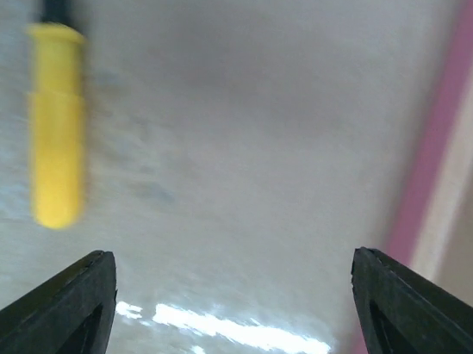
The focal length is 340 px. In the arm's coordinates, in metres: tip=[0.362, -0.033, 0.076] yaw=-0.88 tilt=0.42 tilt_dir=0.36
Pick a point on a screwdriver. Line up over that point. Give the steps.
Screwdriver: pixel (55, 99)
Spot straight below the gripper: (216, 215)
Offset right in the picture ≈ -0.064 m
Offset up in the picture ≈ 0.053 m
Picture right, in the arm's axes = (cos(yaw), sin(yaw)) = (cos(-0.88), sin(-0.88)) = (0.637, -0.771)
Picture up, in the arm's axes = (-sin(yaw), cos(yaw)) = (0.771, 0.637)
Move = offset right × picture right + offset up × picture up = -0.064 × (0.637, -0.771) + 0.053 × (0.771, 0.637) = (0.000, 0.083) m
Target = tip + move = (0.362, -0.033) + (0.000, 0.083) = (0.362, 0.050) m
Distance to move = √(0.000² + 0.083²) = 0.083 m
Lined up before moving (within 0.02 m)? 0.083 ≥ 0.02, so no
